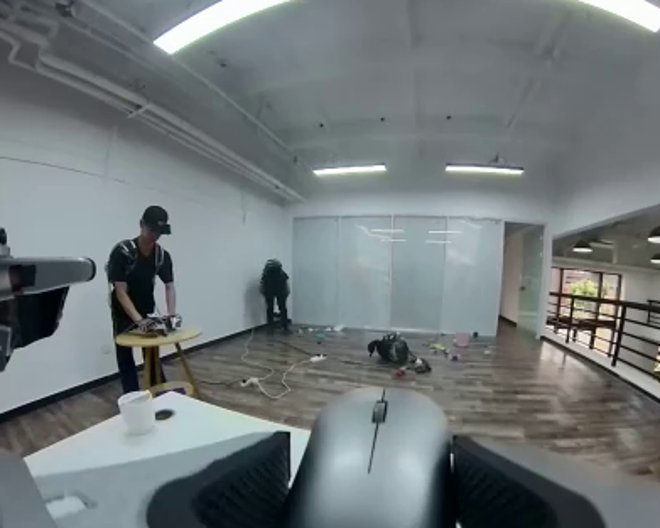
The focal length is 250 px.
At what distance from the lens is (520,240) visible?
195.35 inches

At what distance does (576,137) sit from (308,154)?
4643 millimetres

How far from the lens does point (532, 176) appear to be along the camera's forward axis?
402.8 cm

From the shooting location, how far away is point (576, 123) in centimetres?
266.3

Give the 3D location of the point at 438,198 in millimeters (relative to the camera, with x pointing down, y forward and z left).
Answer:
(-1300, 4604, -1979)

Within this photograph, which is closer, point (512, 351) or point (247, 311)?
point (512, 351)

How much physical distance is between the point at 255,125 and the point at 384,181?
2.47 meters

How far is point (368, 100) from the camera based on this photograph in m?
3.48

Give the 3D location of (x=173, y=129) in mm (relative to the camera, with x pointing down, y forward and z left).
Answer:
(-1515, 2599, 1709)

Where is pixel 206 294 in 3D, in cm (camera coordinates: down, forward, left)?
(38.2, 357.5, 177.7)

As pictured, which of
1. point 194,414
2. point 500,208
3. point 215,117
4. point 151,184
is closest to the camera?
point 194,414

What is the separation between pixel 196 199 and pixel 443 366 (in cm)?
385.9

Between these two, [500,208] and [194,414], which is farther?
[500,208]

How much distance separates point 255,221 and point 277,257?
0.89m

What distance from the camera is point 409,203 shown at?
187.91 inches

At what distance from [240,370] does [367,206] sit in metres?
3.72

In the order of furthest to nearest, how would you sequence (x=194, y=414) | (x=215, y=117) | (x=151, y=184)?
(x=215, y=117)
(x=151, y=184)
(x=194, y=414)

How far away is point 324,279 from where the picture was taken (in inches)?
204.25

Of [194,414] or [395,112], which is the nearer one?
[194,414]

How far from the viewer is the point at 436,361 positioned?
2874 millimetres

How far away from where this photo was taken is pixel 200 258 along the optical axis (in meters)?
3.48

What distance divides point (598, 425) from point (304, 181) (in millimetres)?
5868

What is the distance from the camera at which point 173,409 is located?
528mm
